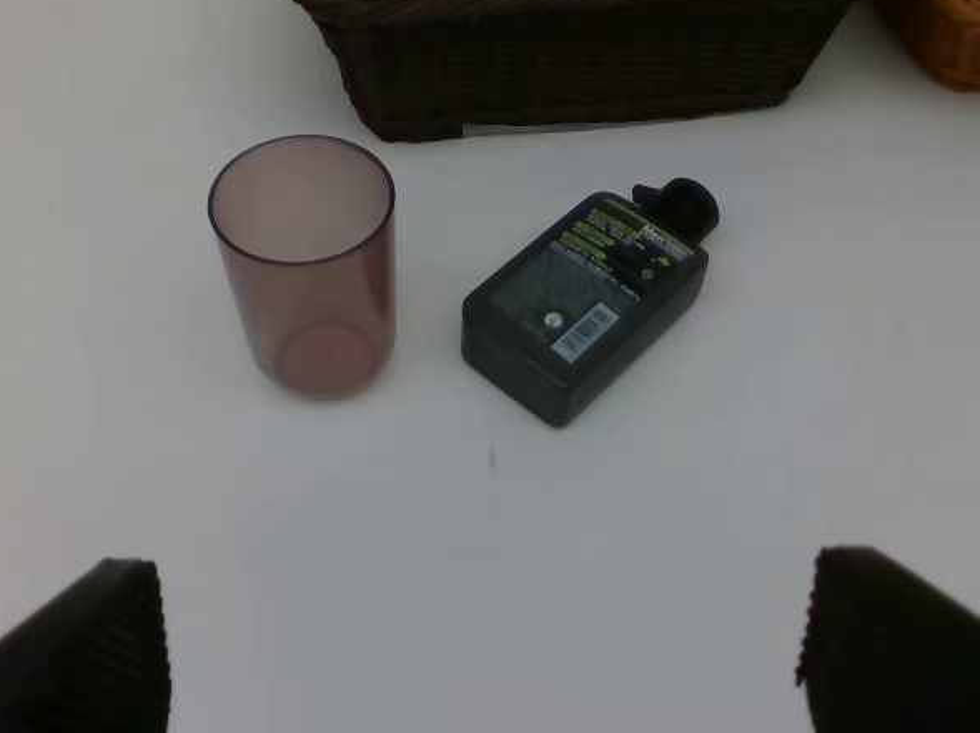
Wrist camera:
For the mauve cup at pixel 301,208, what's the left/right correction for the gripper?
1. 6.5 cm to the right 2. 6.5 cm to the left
2. 6.5 cm to the left
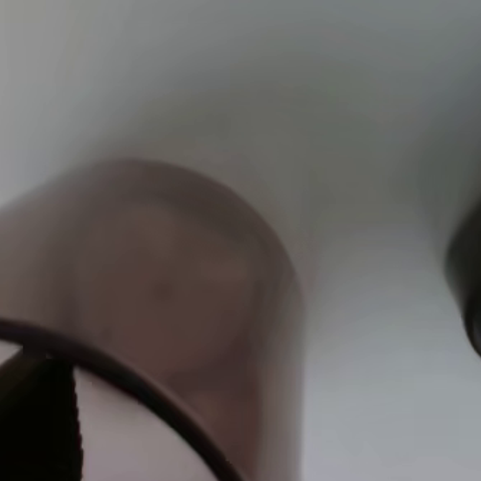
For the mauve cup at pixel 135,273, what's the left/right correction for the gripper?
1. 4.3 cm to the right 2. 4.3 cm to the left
2. 4.3 cm to the left
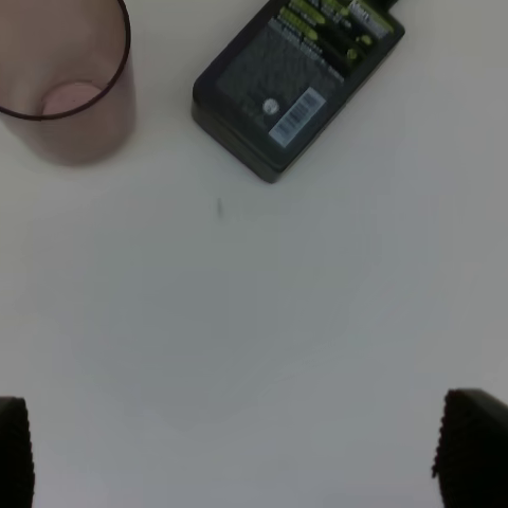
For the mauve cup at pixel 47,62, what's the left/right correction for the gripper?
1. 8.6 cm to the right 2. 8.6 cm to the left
2. 8.6 cm to the left
